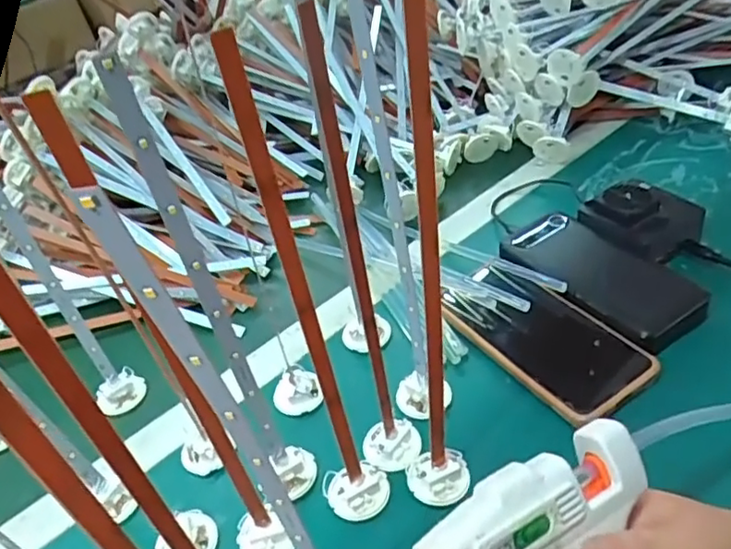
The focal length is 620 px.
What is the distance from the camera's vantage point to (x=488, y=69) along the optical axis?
0.70 meters

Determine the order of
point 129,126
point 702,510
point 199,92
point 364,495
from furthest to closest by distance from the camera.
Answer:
point 199,92 > point 364,495 > point 702,510 > point 129,126

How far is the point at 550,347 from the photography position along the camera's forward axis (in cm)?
45.5

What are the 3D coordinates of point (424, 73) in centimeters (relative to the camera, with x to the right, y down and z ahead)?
(2.3, -8.0, 24.6)

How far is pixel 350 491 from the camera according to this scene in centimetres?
38.8

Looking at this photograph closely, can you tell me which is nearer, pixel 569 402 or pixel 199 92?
pixel 569 402

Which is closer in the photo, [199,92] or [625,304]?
[625,304]

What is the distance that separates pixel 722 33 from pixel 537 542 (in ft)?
2.18

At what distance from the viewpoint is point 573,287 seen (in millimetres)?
471

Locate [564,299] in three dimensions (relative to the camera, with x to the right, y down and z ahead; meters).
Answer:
(0.152, 0.019, 0.476)

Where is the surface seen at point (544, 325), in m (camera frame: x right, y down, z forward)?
(0.135, 0.039, 0.470)

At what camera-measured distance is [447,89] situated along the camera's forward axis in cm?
74.3

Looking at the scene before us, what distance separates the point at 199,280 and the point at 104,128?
17.57 inches

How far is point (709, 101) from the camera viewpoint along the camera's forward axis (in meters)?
0.66

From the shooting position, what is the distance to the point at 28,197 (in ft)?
2.04

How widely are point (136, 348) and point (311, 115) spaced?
1.058 feet

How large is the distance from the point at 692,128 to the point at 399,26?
35.0 centimetres

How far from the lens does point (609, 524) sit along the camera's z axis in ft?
0.86

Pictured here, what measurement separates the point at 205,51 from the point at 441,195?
0.33 meters

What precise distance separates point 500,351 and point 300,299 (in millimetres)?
211

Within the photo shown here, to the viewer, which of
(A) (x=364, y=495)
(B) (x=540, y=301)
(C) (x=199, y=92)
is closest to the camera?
(A) (x=364, y=495)

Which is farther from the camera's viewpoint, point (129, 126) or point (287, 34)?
point (287, 34)

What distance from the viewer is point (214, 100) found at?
2.458 ft
